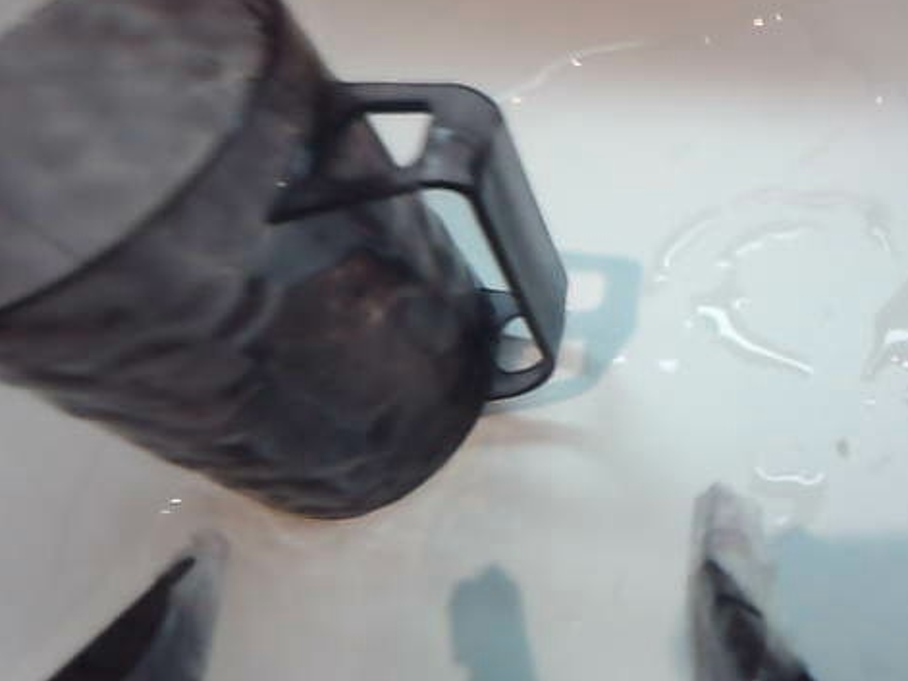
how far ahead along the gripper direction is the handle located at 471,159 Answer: 5.3 cm
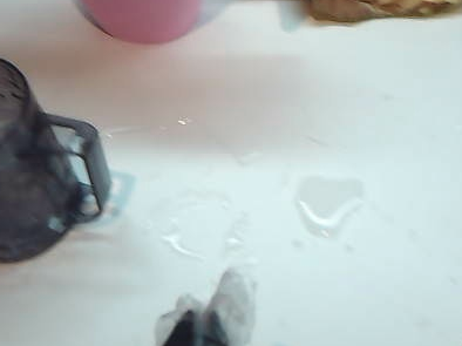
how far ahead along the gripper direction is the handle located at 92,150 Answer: 17.5 cm
